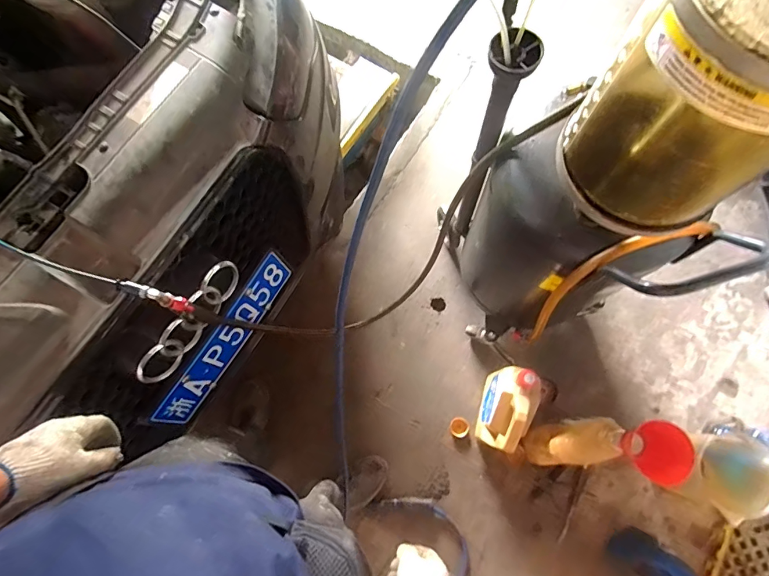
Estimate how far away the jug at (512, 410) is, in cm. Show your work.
Edge pixels: (522, 367), (492, 448)
Real size ≈ 23.4 cm
Size in the image = √((522 - 492)² + (448 - 367)²) = 86 px
Focal length ≈ 430 px
Distance from the camera = focal length · real size / size in the image = 430 · 23.4 / 86 = 117.0 cm
